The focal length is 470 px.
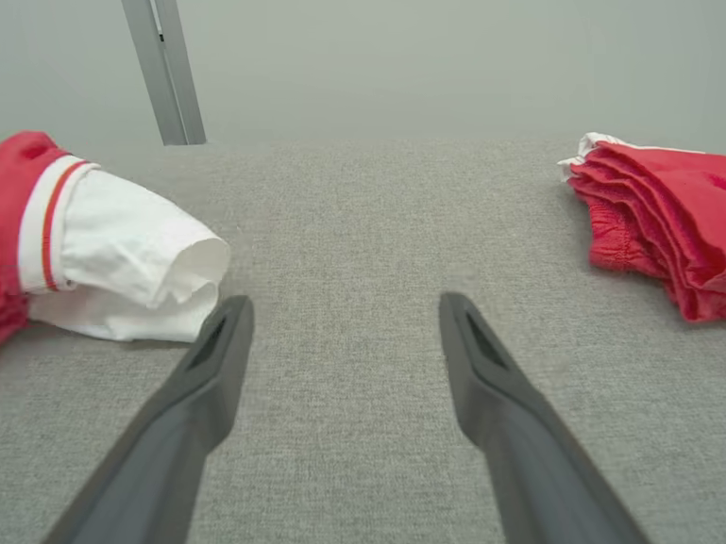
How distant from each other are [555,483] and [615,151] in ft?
0.901

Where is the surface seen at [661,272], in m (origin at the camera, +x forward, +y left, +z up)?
(0.247, -0.152, 0.000)

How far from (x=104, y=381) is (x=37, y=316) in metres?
0.058

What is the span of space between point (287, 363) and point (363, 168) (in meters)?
0.207

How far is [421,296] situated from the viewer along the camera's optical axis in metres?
0.246

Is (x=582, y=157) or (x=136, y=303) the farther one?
(x=582, y=157)

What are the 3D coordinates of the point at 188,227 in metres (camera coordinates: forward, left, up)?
(0.203, 0.079, 0.020)

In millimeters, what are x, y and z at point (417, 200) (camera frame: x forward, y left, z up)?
(325, -37, 49)

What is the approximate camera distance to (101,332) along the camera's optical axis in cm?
21.5

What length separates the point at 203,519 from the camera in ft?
0.526

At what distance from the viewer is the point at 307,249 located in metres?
0.276

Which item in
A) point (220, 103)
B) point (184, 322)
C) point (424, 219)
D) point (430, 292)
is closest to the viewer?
point (184, 322)

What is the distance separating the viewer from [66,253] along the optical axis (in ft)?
0.633

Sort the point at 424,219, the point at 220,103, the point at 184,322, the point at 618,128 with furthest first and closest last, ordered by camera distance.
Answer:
the point at 618,128
the point at 220,103
the point at 424,219
the point at 184,322

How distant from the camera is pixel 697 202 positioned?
23.9 centimetres

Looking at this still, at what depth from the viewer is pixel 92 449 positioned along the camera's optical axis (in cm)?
17.6

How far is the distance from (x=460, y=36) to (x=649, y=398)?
2.129 feet

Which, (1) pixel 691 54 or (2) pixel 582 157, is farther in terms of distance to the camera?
(1) pixel 691 54

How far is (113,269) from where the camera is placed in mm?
193

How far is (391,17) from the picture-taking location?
682 millimetres

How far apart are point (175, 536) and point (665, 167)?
31.4 cm

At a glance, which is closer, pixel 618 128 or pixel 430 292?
pixel 430 292
